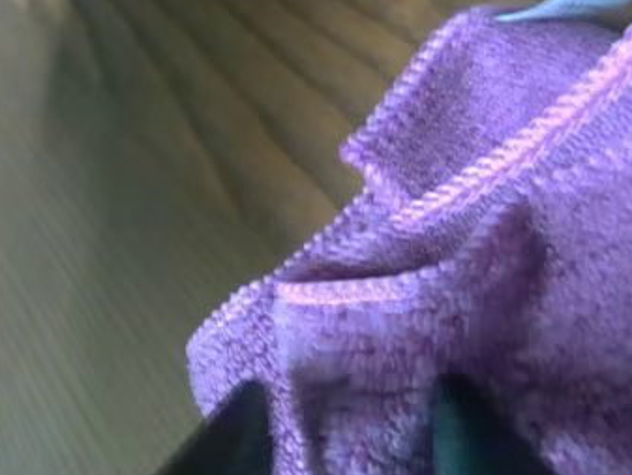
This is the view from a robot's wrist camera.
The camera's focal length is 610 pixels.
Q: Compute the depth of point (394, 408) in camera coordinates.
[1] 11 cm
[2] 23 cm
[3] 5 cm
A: 1
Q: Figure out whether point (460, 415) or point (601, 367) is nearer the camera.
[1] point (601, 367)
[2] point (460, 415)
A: 2
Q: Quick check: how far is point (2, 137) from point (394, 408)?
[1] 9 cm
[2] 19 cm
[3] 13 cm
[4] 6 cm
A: 2
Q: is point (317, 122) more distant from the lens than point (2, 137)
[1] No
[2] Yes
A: 1
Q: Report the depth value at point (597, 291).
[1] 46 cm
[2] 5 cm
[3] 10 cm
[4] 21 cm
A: 3
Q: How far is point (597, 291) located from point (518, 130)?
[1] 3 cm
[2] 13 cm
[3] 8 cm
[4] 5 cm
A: 1
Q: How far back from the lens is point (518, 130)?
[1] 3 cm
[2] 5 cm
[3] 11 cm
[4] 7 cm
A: 3
